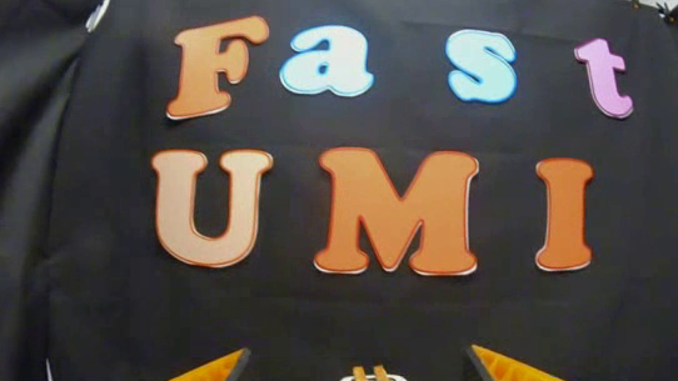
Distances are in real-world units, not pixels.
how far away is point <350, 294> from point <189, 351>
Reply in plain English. The distance separating point <189, 351> and point <350, 294> is roughly 0.385 metres.
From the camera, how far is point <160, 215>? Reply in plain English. The scene depth at point <160, 215> is 0.842 metres.
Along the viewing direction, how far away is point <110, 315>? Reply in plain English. From the look of it, point <110, 315> is 0.773 metres from the camera.
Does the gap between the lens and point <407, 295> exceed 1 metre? Nope
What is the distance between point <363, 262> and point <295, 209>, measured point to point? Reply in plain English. Between point <363, 262> and point <295, 209>, the distance is 0.184 metres.
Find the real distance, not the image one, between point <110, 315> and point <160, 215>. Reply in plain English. The segment joining point <110, 315> and point <160, 215> has a length of 0.290 metres.
